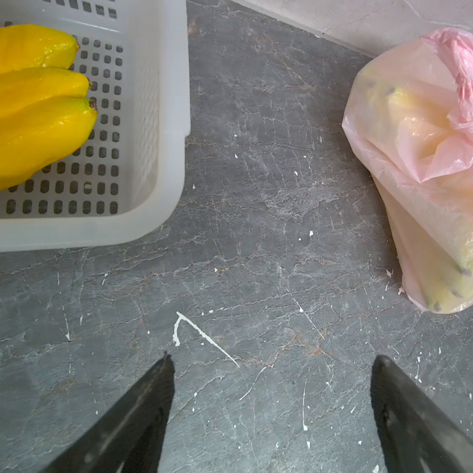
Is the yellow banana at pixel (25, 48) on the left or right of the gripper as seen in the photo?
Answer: Left!
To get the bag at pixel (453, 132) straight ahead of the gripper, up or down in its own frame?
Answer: In gripper coordinates, pointing straight at the bag at pixel (453, 132) requires the gripper to move up.
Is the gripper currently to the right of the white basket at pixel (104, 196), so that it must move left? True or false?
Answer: True.
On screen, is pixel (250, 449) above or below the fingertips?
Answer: In the picture, pixel (250, 449) is below the fingertips.
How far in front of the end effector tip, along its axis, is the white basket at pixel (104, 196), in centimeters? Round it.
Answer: I'd say 15 cm.
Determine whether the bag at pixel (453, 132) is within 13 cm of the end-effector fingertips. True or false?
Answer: False.
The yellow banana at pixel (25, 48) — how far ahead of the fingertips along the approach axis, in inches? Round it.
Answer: About 6 in, forward only.
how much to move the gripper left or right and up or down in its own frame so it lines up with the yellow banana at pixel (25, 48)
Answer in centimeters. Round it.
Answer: Move the gripper 17 cm left and 11 cm up.
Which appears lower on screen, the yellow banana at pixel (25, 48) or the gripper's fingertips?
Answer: The gripper's fingertips are lower in the image.
